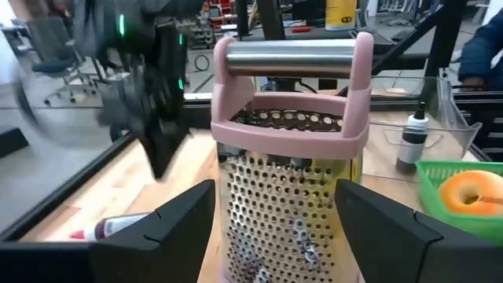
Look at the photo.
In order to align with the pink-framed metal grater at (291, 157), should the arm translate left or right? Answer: Right
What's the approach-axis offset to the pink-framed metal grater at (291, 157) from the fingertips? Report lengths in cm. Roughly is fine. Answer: 6 centimeters
